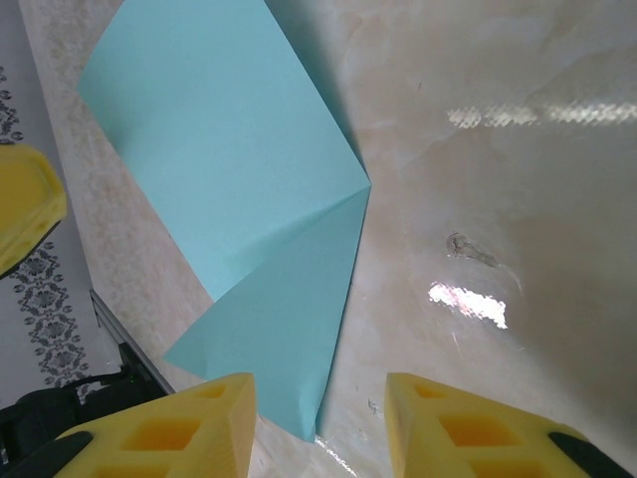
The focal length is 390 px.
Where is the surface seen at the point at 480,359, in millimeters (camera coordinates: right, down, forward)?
(44, 32, 106)

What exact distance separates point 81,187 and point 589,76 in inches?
22.08

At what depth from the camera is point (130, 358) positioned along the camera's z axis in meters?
0.48

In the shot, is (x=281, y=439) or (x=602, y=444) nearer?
(x=602, y=444)

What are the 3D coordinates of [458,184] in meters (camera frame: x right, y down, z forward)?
(0.035, -0.015, 0.098)

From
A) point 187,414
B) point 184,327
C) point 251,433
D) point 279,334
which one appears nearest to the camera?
point 187,414

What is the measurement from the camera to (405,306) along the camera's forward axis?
122mm

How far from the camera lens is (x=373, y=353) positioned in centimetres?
14.0

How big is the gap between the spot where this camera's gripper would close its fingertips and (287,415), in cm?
11.1

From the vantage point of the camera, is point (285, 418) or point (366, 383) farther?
point (285, 418)

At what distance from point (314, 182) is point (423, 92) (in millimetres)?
53

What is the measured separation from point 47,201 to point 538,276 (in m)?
0.14

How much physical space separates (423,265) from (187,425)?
2.91 inches

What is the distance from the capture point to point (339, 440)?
171 mm

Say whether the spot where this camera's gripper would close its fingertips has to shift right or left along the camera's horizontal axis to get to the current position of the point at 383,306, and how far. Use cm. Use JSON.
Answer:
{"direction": "right", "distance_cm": 2.1}

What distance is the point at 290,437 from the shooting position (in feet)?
0.69

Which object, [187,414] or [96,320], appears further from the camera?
[96,320]

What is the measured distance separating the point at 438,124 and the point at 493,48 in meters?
0.02

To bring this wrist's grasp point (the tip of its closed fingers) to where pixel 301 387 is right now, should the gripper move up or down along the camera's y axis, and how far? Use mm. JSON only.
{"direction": "down", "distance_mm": 31}

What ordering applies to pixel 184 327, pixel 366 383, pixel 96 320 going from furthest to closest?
pixel 96 320
pixel 184 327
pixel 366 383

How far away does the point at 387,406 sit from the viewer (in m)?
0.09

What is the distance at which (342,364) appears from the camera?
156 mm

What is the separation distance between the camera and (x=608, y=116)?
7.1cm

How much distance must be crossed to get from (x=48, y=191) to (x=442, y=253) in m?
0.12

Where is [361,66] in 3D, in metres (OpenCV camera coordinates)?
(0.012, -0.051, 0.112)

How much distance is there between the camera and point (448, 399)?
0.243 feet

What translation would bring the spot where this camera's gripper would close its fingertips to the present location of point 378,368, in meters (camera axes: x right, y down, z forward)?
(0.021, 0.009, 0.046)
